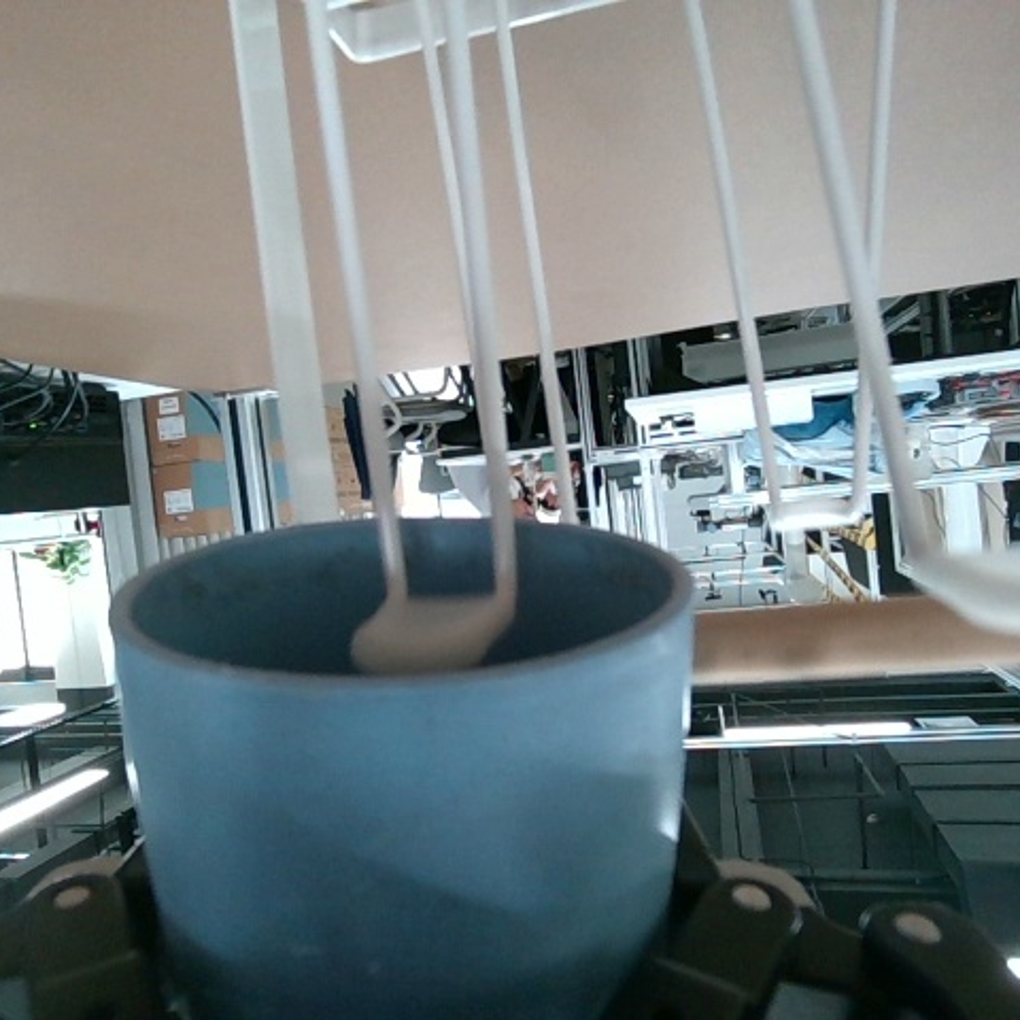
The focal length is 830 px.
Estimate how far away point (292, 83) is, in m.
0.267
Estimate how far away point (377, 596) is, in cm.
13.8
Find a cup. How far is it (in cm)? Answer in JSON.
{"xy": [445, 844], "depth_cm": 8.0}
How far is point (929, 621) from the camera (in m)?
0.139
